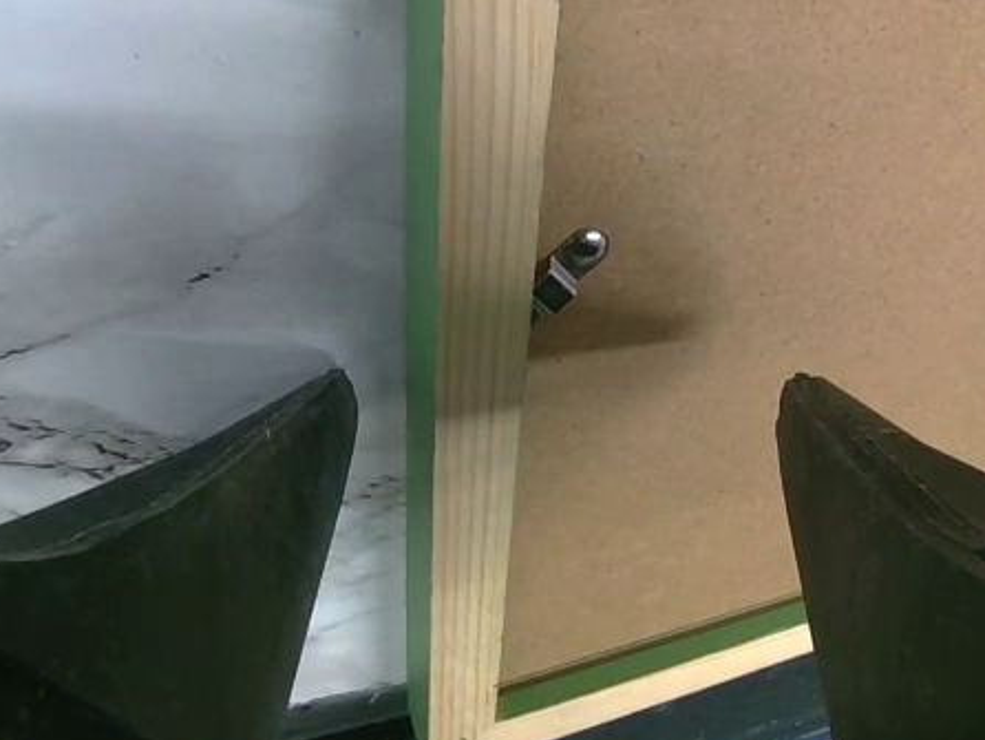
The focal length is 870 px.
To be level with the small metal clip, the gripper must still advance 1 cm.
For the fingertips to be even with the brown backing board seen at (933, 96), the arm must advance 5 cm.
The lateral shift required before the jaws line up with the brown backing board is 7 cm to the right.
